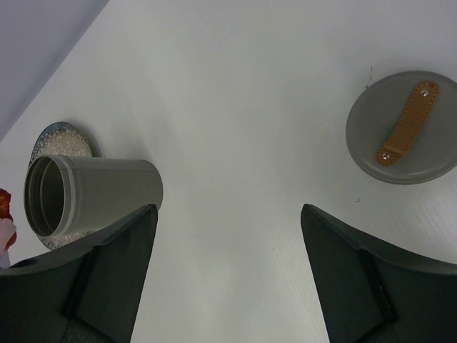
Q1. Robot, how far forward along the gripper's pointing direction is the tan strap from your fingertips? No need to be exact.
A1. approx. 5 in

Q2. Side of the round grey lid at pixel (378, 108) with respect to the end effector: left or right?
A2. right

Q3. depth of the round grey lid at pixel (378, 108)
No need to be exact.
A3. approx. 11 in

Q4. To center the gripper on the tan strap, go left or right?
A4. right

